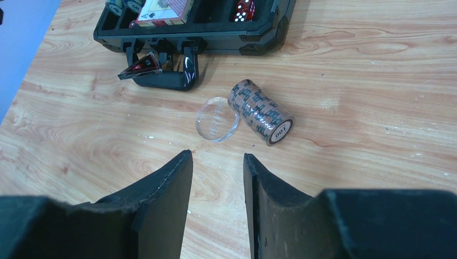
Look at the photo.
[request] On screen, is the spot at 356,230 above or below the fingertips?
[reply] below
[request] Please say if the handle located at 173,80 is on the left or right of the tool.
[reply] left
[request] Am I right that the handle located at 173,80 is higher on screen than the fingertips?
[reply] yes
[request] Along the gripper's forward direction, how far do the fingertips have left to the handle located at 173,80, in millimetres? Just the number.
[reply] 174
